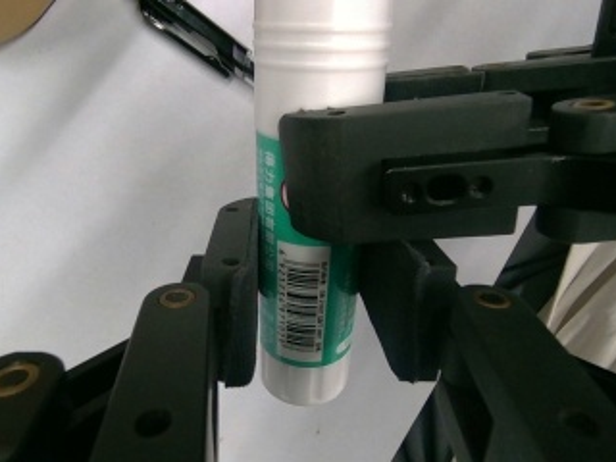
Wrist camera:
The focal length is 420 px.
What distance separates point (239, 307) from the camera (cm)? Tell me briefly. Relative to the camera, point (239, 307) sits at a depth of 7.8 cm.
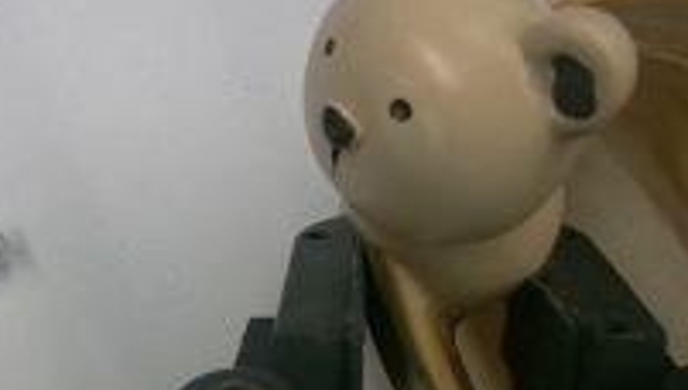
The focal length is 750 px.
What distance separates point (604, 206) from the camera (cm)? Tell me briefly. Relative to the camera, point (604, 206) sits at a depth of 16.3 cm.
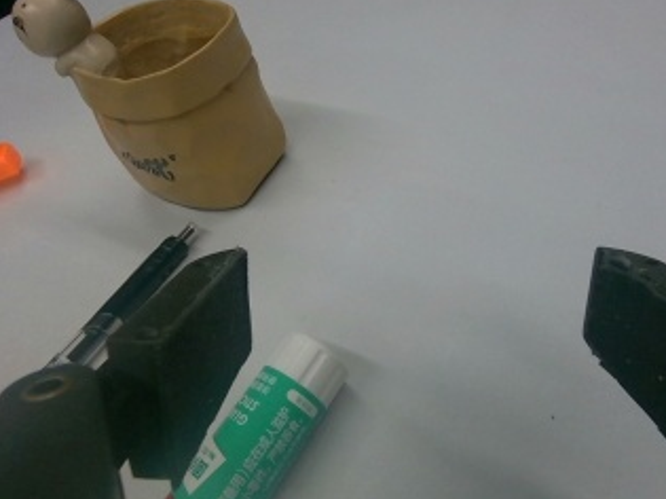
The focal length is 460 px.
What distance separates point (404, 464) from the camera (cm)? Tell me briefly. Relative to the camera, point (404, 464) sits at a depth of 14.2 cm.
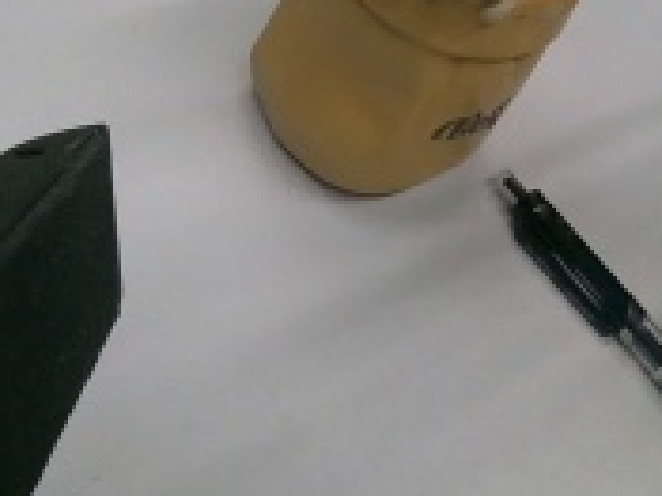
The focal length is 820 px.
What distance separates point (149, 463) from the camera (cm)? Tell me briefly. Relative to the camera, point (149, 463) sits at a depth of 18.6 cm.
